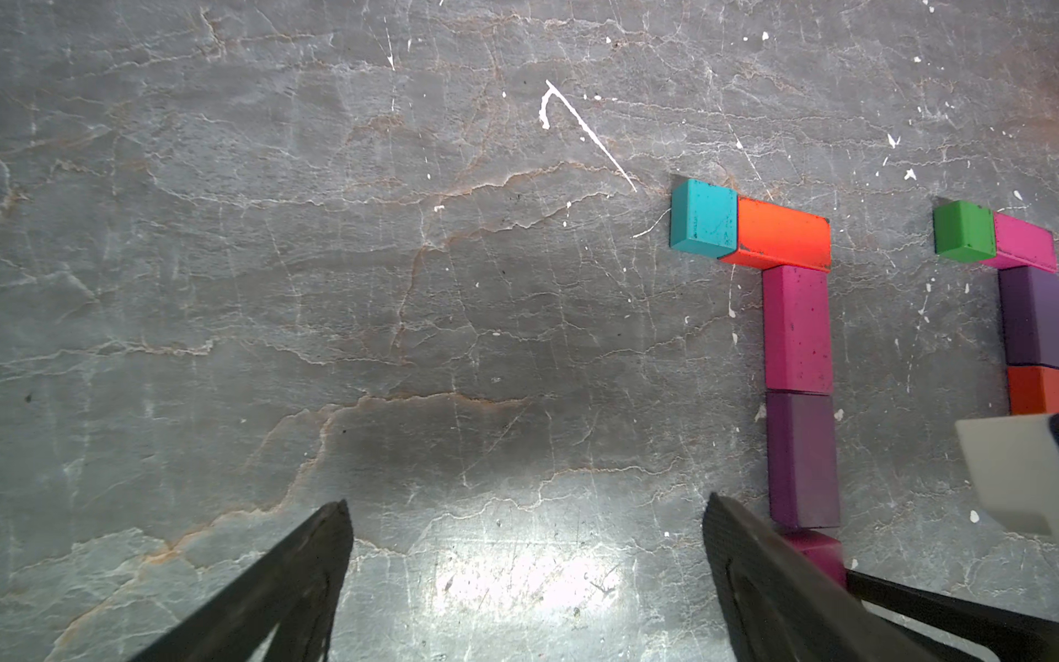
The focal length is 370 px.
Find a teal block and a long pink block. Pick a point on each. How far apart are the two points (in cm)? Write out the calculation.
Teal block: at (704, 212), depth: about 18.5 cm
Long pink block: at (796, 288), depth: about 19.3 cm
Gap across the image: about 6.3 cm
Depth gap = 19.3 - 18.5 = 0.8 cm
Distance = sqrt(gap across the image^2 + depth gap^2) = sqrt(6.3^2 + 0.8^2) = 6.4 cm
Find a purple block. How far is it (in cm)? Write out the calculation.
Position in the image: (803, 463)
Edge pixels: (767, 460), (836, 457)
Apparent size = sqrt((836 - 767)^2 + (460 - 457)^2) = 69 px
Actual size: about 3.3 cm
Distance from the camera = focal length * actual size / apparent size = 370 * 3.3 / 69 = 17.7 cm
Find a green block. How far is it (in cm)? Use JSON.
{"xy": [965, 235], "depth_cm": 23.2}
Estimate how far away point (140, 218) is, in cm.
14.1
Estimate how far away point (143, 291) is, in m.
0.138
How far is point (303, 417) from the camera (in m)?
0.145
